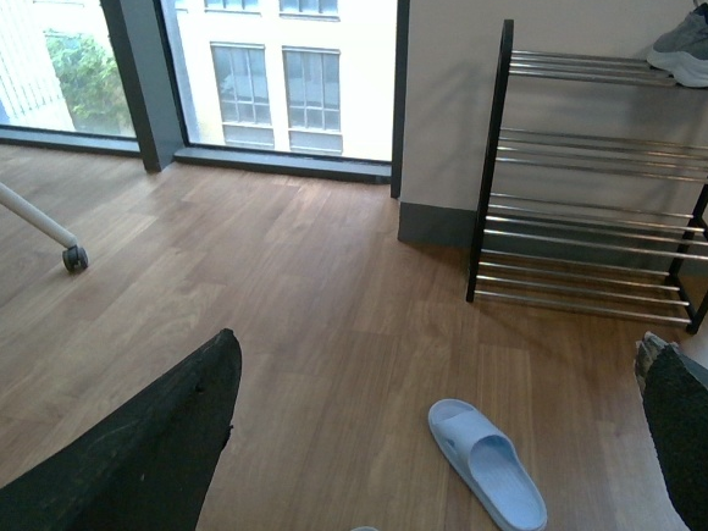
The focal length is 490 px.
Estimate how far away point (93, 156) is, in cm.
162.5
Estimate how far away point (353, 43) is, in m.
1.57
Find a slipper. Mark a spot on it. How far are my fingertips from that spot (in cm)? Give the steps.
Where the fingertips would meet: at (432, 347), depth ≈ 10.2 cm
Slipper: at (476, 448), depth ≈ 70.9 cm
Ahead = object depth - fingertip depth = 70.9 - 10.2 = 60.7 cm
Right of the fingertips ≈ 11.8 cm
Down from the fingertips ≈ 27.6 cm
Total distance = √(ahead² + right² + down²) = √(60.7² + 11.8² + 27.6²) = 67.7 cm
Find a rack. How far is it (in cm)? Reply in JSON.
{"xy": [617, 259], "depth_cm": 114.3}
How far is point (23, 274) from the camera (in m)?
1.06
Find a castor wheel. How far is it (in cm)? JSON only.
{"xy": [75, 256], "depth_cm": 107.7}
